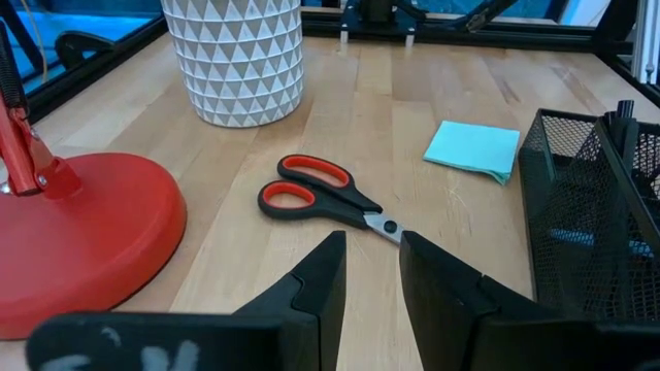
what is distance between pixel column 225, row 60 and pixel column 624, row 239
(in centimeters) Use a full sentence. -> Pixel column 225, row 60 and pixel column 624, row 239 sit about 30.8 centimeters from each other.
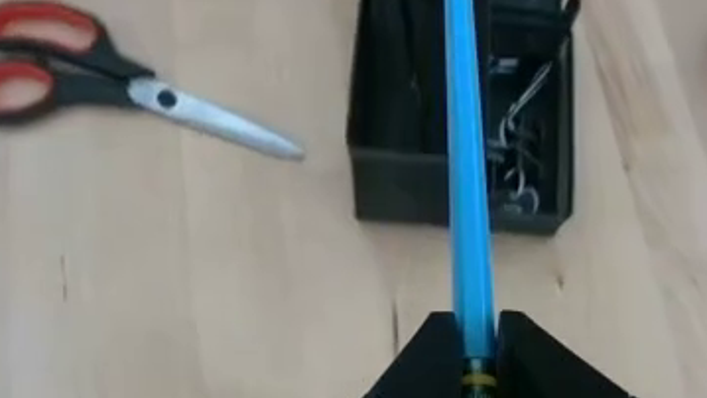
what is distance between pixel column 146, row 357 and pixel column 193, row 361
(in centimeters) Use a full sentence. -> Pixel column 146, row 357 and pixel column 193, row 361 sit about 2.4 centimeters from each other.
